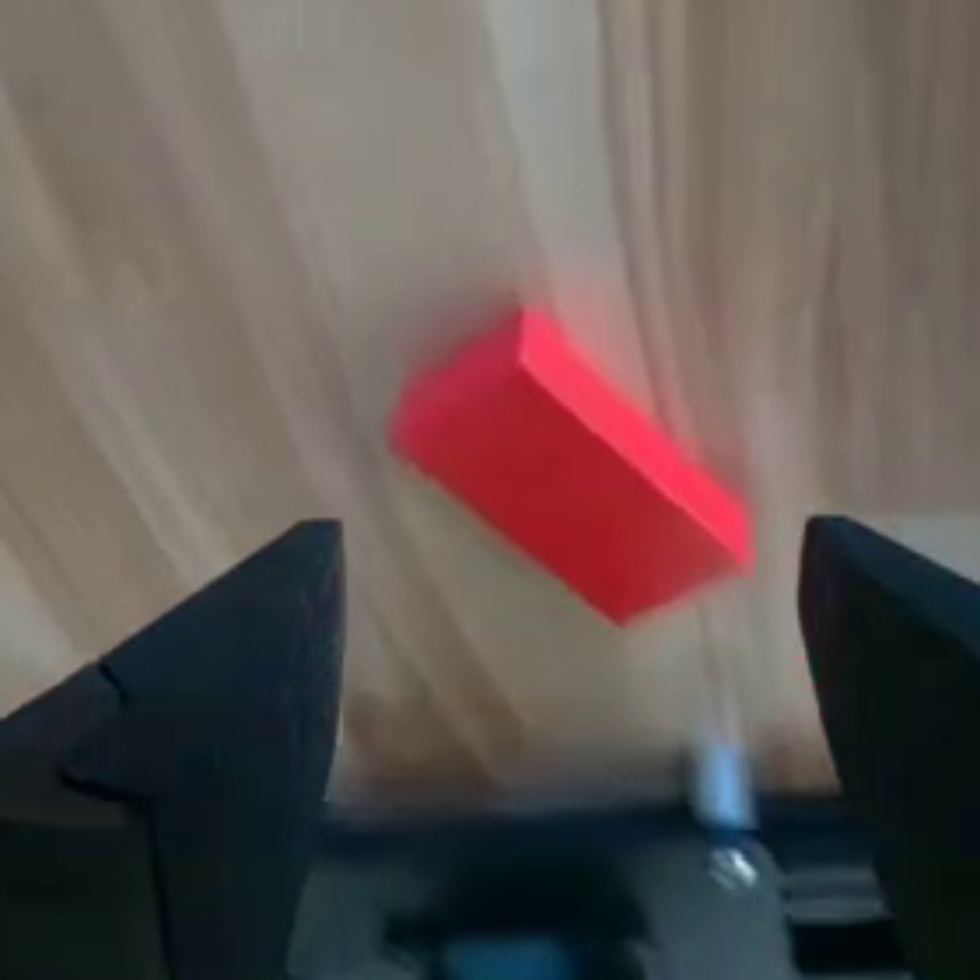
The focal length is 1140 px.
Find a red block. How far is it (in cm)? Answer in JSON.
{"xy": [519, 432], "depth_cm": 18.7}
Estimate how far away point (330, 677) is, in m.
0.10
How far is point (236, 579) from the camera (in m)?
0.09
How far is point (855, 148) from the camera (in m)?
0.17
